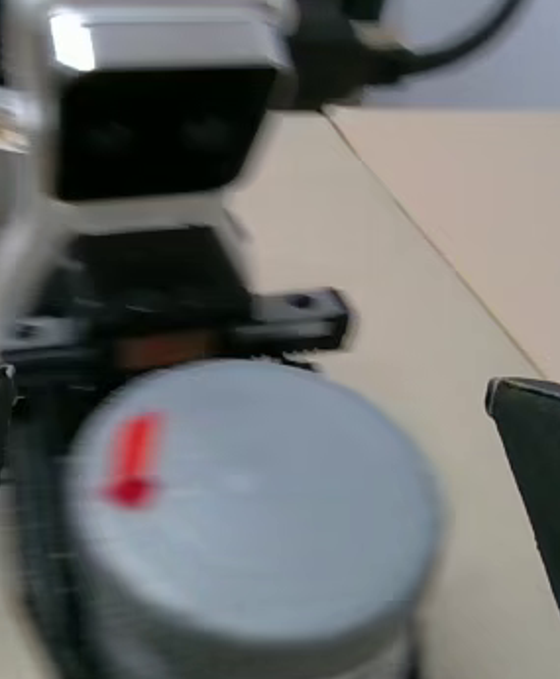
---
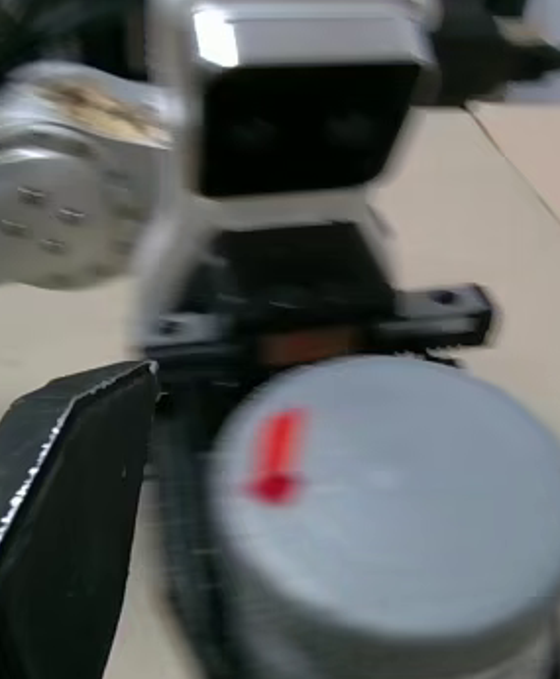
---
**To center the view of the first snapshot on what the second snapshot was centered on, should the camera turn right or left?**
Left

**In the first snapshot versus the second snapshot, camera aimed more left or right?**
Right

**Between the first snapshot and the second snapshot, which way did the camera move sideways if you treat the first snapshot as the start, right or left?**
Left

